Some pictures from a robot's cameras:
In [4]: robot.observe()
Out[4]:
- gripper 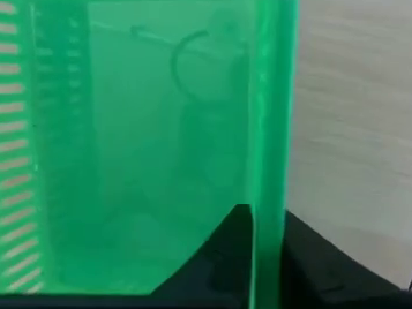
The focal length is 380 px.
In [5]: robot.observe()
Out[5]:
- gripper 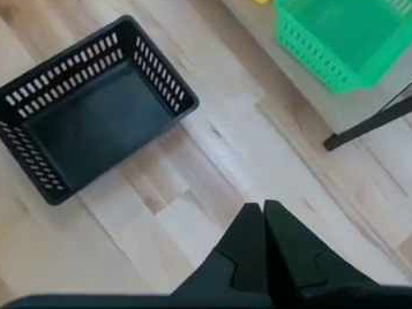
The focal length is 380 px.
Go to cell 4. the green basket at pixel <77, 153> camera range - 195 millimeters.
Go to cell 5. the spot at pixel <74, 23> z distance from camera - 402 millimeters.
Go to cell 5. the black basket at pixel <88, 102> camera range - 383 millimeters.
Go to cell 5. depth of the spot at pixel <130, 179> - 373 millimeters.
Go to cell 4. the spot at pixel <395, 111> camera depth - 170 millimeters.
